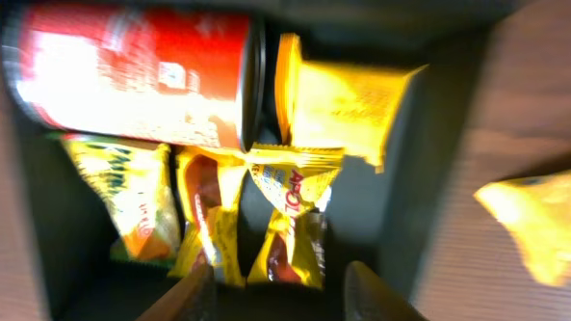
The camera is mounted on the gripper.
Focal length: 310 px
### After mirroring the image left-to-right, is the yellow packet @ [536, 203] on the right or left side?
Left

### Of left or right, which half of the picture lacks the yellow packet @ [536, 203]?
Left

